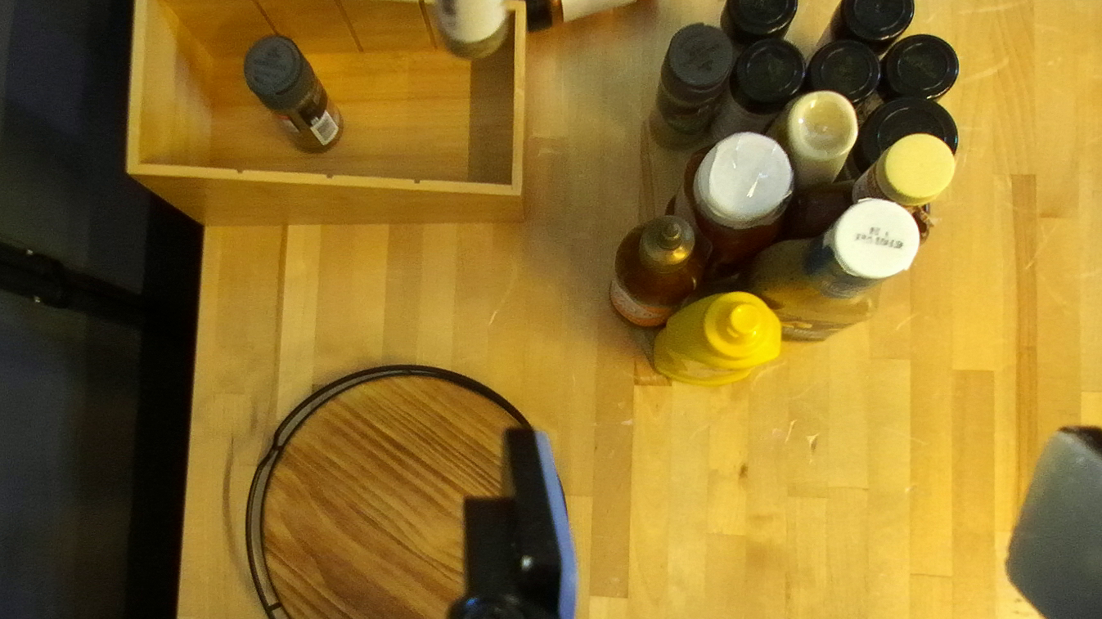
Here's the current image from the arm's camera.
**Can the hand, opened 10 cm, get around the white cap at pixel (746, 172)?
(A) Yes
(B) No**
A

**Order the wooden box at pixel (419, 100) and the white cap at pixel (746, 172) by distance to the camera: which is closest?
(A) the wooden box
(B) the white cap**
B

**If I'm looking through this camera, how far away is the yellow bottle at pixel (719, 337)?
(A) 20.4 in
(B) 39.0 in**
A

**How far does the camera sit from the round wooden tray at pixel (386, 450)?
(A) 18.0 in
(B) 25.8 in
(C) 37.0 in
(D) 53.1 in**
B

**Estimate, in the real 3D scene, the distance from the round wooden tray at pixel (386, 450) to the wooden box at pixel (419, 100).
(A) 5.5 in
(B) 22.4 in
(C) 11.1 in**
C

